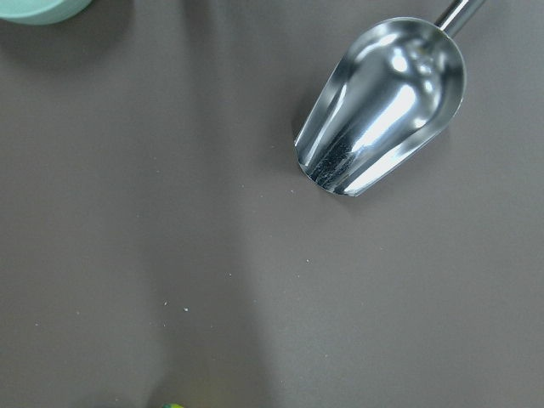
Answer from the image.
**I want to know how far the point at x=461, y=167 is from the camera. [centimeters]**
34.6 centimeters

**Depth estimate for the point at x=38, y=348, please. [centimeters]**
36.6 centimeters

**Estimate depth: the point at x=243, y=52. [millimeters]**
351 millimeters

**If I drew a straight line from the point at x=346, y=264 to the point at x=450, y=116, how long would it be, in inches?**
6.0 inches

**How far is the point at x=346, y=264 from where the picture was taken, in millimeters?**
353 millimeters

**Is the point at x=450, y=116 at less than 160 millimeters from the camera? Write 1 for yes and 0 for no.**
0

